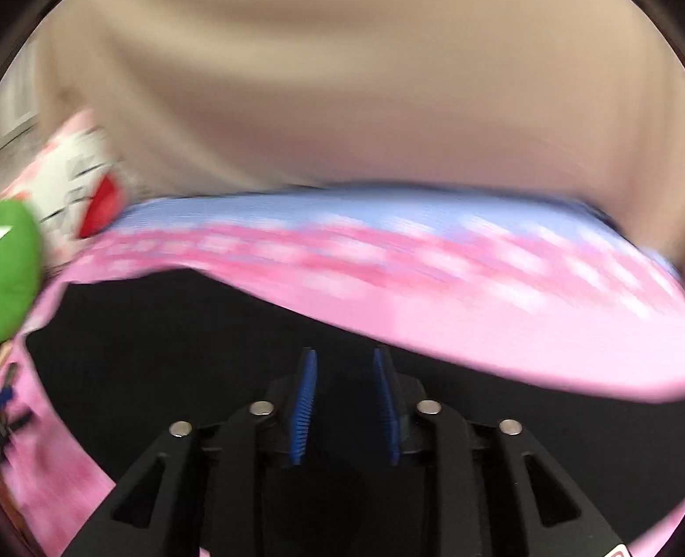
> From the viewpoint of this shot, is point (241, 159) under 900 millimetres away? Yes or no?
Yes.
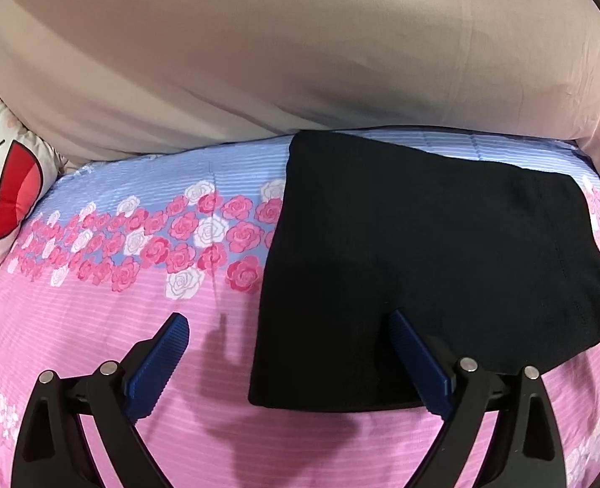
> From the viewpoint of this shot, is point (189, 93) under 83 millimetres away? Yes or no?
No.
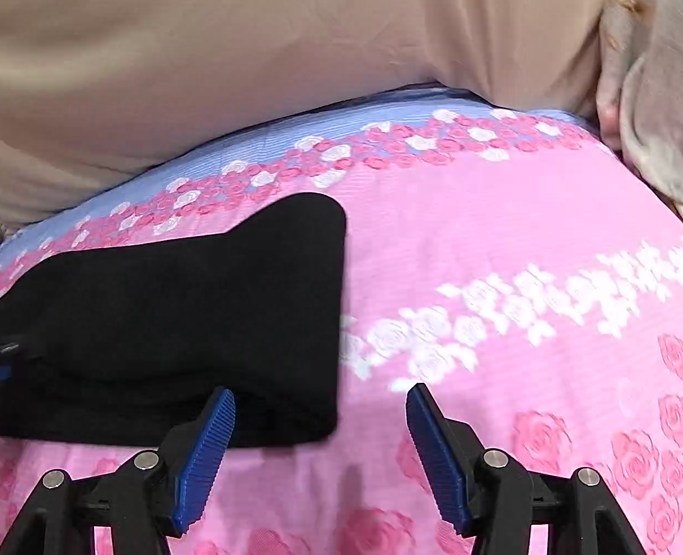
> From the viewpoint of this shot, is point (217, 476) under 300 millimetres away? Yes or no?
Yes.
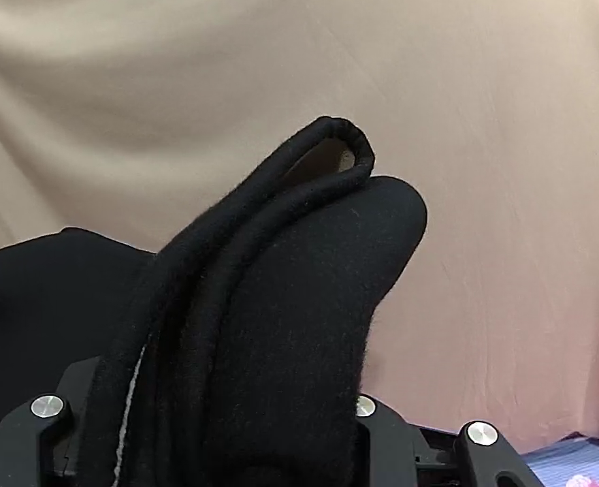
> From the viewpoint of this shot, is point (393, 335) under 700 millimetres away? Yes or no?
Yes.
